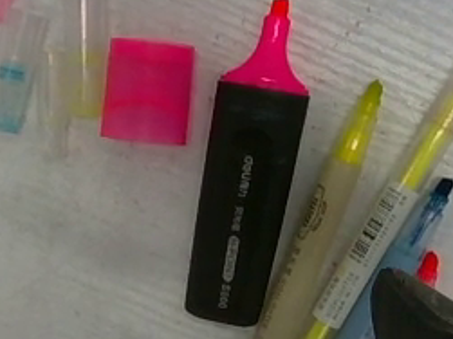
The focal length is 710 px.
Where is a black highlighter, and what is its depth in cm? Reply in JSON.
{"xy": [244, 206], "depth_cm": 21.1}
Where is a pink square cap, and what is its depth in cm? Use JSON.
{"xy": [146, 89], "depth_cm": 21.1}
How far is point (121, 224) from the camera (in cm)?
23.2
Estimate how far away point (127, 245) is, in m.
0.232
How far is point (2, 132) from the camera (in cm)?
23.3
